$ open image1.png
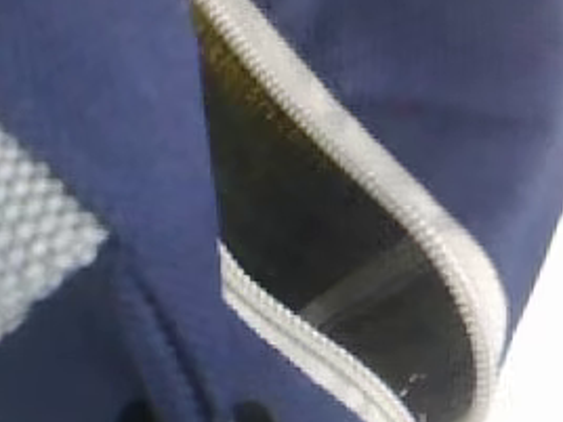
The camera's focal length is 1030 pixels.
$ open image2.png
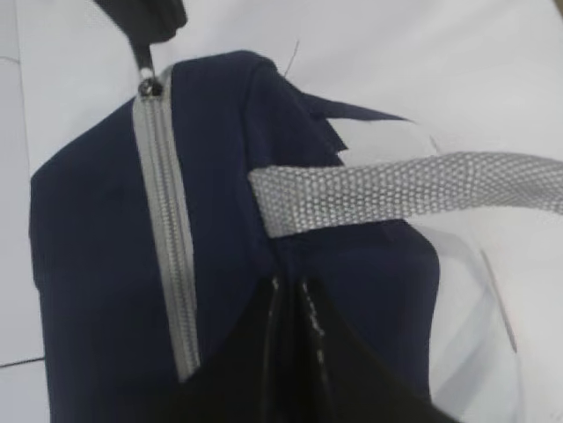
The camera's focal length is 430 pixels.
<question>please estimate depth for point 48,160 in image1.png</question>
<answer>Depth: 8.9 centimetres.</answer>
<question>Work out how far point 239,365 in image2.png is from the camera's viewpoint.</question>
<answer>I'd estimate 7.7 centimetres.</answer>
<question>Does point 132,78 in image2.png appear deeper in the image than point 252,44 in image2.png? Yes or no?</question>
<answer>Yes.</answer>
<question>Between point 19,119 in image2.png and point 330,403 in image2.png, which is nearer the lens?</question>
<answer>That would be point 330,403 in image2.png.</answer>
